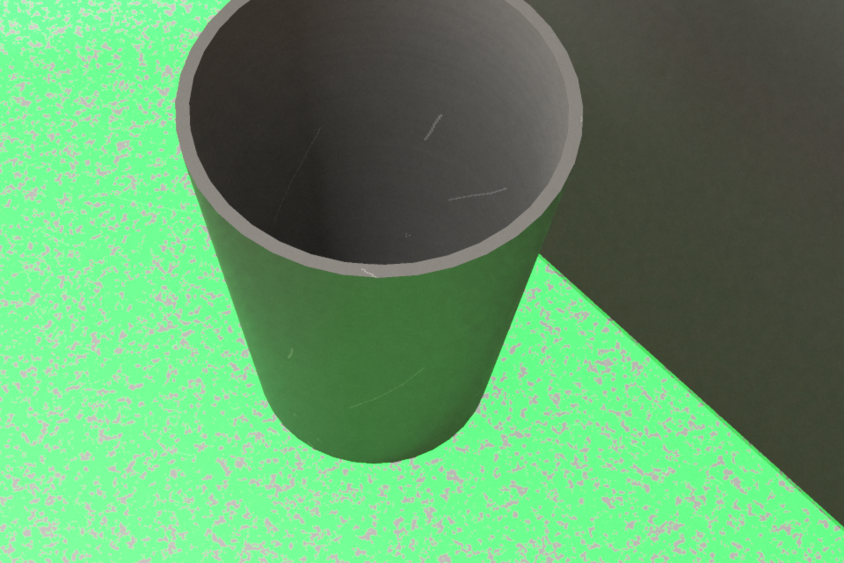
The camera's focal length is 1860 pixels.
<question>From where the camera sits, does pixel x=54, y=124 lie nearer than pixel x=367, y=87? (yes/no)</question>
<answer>no</answer>
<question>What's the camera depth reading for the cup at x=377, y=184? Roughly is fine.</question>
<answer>approx. 47 cm</answer>
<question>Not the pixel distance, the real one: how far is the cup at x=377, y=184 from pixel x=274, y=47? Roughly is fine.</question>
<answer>approx. 6 cm</answer>
